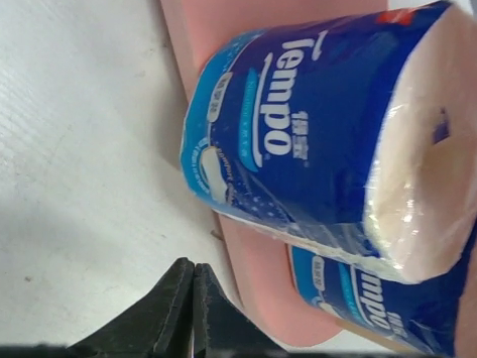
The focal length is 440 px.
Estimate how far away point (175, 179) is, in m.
0.265
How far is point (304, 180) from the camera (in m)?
0.162
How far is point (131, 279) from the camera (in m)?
0.260
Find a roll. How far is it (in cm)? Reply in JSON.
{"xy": [345, 139], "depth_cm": 14.7}
